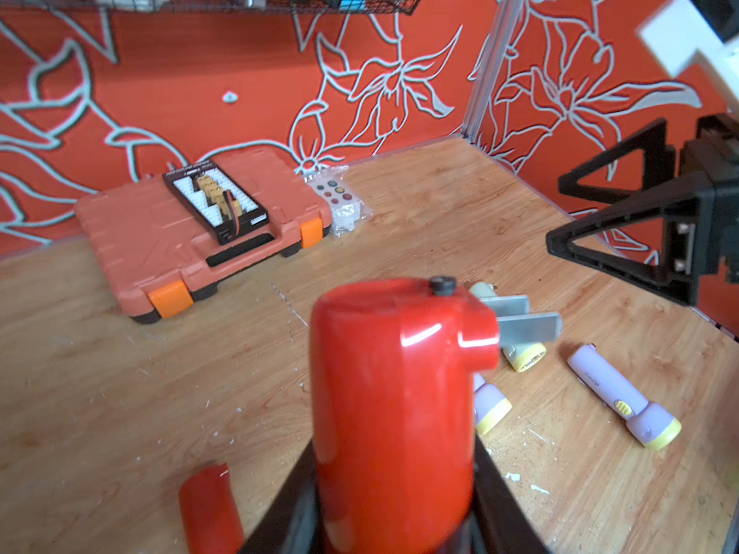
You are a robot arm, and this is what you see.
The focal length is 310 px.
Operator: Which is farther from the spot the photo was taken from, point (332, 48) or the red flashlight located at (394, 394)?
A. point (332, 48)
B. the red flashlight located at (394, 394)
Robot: A
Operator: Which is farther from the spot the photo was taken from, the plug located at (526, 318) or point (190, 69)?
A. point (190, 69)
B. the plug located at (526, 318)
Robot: A
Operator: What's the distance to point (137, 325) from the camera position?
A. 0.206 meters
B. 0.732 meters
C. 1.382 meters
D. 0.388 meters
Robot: D
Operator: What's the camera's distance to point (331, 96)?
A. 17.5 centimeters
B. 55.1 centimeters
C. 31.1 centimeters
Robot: B
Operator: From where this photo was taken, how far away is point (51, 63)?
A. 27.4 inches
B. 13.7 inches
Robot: B
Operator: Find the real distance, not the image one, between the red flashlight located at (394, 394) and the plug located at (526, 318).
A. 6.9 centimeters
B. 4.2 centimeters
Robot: B
